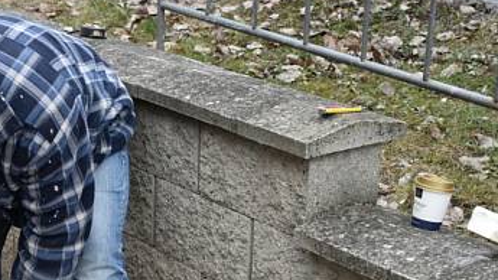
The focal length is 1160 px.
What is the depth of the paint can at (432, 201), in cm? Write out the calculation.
Endpoints: (431, 173), (431, 230)
Real size ≈ 16.4 cm
Apparent size = 230 − 173 = 57 px
Distance from the camera = focal length × real size / apparent size = 1160 × 16.4 / 57 = 333.8 cm
